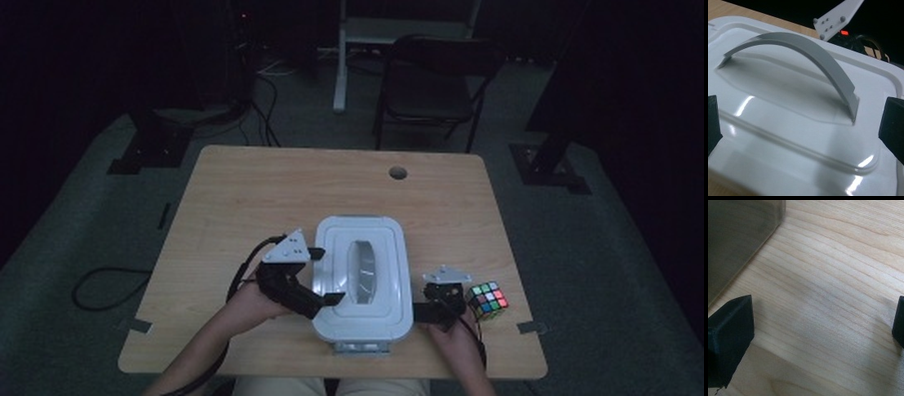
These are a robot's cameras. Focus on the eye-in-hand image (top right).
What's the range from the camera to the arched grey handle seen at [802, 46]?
13.8 centimetres
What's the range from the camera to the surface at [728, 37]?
19.2 centimetres
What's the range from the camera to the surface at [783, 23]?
48.7 centimetres
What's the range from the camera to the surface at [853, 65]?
20.2 centimetres
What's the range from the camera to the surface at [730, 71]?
15.5 centimetres
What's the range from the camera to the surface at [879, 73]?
19.8 centimetres
